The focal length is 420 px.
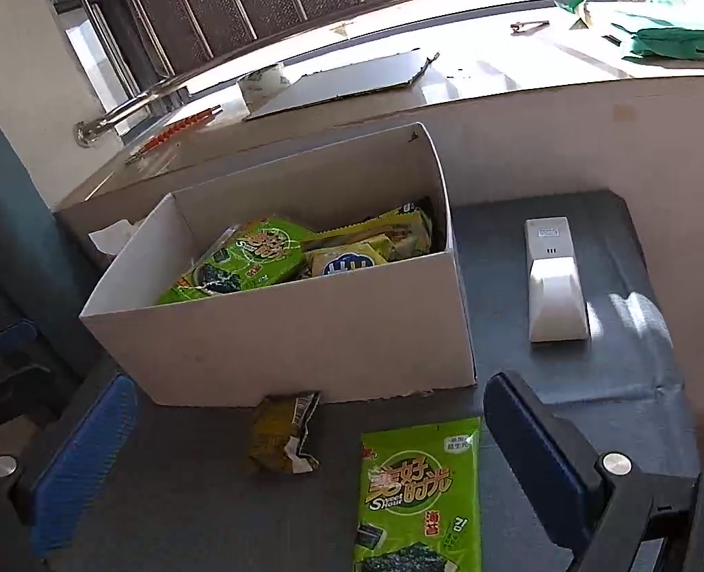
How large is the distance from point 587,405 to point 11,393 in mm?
321

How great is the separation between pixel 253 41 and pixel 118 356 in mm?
775

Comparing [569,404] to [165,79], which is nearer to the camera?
[569,404]

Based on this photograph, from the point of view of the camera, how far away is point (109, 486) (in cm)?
29.2

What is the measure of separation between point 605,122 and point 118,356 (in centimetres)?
51.3

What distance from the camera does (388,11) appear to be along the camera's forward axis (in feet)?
2.27

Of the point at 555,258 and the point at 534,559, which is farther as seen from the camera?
the point at 555,258

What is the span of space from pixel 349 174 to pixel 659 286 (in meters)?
0.44

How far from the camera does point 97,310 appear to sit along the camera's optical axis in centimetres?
30.7

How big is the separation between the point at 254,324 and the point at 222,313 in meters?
0.02

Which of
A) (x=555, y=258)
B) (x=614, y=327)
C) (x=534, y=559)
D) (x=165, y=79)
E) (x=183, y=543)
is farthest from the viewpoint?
(x=165, y=79)

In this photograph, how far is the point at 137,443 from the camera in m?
0.33

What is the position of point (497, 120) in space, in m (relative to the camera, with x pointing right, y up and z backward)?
(0.152, 0.164, -0.387)

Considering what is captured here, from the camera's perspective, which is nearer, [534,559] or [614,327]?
[534,559]

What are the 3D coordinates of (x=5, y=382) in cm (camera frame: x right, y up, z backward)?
(-15.2, -4.7, -13.8)

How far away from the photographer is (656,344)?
247 millimetres

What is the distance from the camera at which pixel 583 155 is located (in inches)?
15.12

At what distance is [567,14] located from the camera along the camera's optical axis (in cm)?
59.5

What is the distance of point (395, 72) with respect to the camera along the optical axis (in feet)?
1.71

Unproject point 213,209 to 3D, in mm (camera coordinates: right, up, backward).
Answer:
(-153, 83, -442)

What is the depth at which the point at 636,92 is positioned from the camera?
1.058ft

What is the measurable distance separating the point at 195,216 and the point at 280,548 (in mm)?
359

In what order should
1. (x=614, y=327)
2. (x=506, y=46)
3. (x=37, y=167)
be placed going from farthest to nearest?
(x=37, y=167) → (x=506, y=46) → (x=614, y=327)
